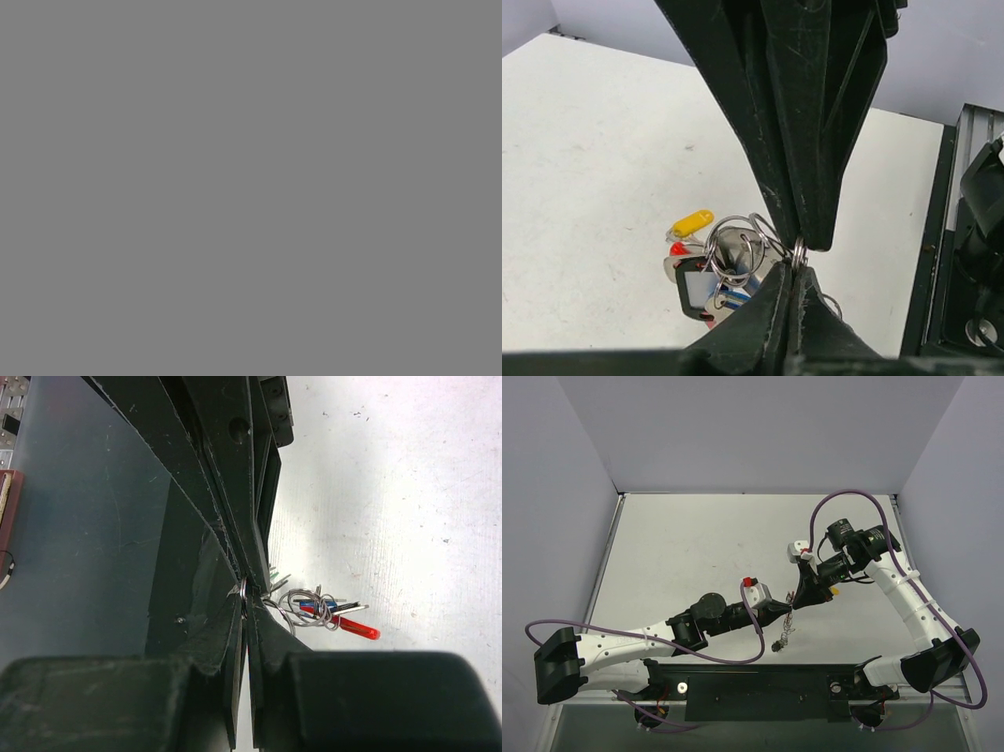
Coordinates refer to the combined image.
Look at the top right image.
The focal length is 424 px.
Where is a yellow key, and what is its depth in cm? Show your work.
Position in the image: (690, 222)
Edges: (673, 233), (711, 212)
Apparent size = sqrt((711 - 673)^2 + (233 - 212)^2) = 43 px
Real size ≈ 5.0 cm
Depth = focal length * real size / apparent size = 424 * 5.0 / 43 = 49.3 cm
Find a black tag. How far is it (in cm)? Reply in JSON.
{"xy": [694, 286], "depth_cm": 16.9}
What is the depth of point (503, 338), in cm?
37.8
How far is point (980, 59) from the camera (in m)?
0.588
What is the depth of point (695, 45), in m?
0.109
